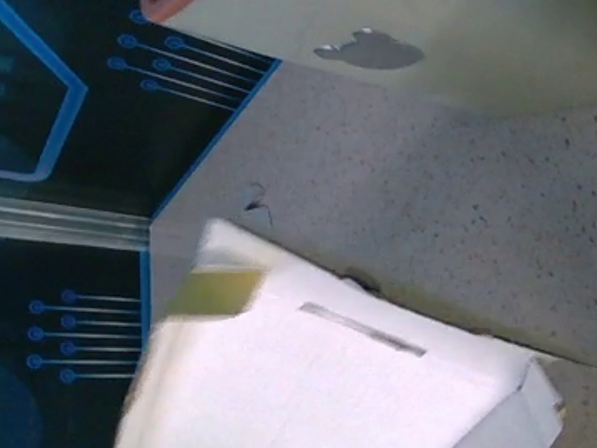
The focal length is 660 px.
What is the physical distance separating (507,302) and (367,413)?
12.2cm

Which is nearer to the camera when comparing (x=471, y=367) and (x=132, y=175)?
(x=471, y=367)

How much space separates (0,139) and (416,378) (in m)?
0.678

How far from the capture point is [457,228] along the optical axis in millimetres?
396

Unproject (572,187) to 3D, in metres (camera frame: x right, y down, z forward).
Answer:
(0.141, -0.019, 0.323)

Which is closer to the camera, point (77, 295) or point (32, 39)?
point (32, 39)

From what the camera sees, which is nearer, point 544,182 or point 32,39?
point 544,182

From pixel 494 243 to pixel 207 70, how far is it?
1.410 feet

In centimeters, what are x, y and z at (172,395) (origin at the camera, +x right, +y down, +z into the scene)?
(-4.9, 6.8, 26.2)

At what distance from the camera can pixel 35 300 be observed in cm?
90.8

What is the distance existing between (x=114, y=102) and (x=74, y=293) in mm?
314

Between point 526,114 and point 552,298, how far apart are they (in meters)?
0.105

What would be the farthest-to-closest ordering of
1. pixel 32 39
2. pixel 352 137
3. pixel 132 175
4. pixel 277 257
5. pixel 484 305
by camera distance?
pixel 132 175
pixel 32 39
pixel 352 137
pixel 484 305
pixel 277 257

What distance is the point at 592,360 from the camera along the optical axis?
0.298 m

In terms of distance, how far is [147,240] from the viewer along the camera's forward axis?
99.2 centimetres

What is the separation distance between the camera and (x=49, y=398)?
862 mm

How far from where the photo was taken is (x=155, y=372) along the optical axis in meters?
0.248

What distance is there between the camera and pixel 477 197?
1.264ft

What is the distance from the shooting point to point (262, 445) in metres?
0.289

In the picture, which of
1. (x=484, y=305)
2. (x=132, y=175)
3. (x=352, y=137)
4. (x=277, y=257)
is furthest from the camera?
(x=132, y=175)

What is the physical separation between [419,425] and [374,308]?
3.13 inches

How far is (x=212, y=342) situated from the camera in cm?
24.7

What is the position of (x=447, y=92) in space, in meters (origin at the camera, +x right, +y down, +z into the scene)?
(0.076, -0.067, 0.331)
